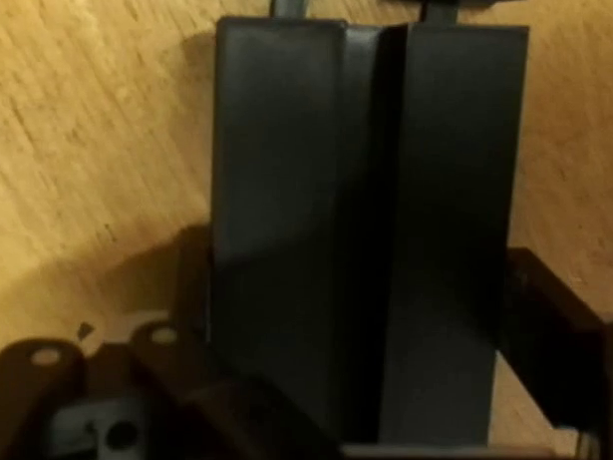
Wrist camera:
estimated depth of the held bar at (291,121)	14.2 cm
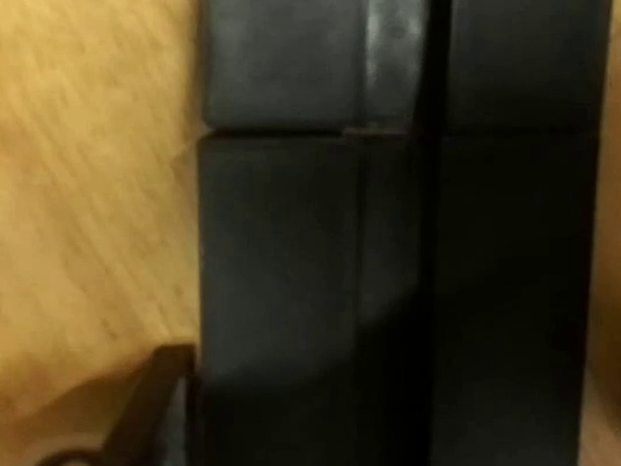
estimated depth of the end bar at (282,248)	13.8 cm
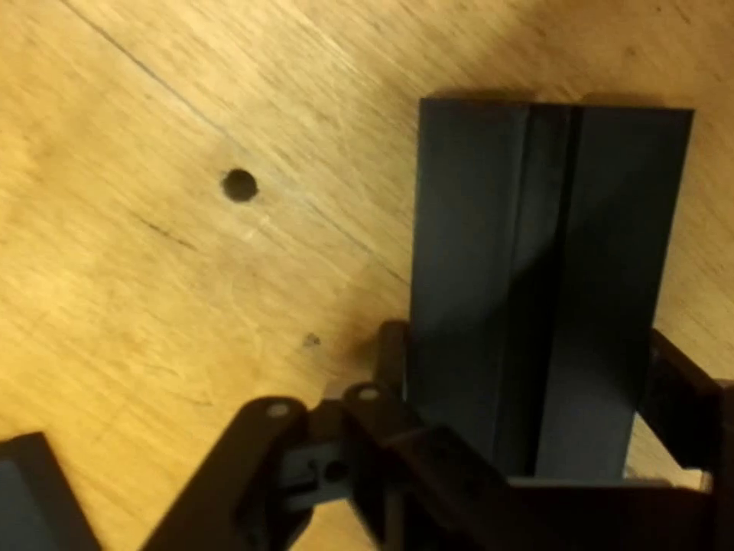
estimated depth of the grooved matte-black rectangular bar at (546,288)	14.0 cm
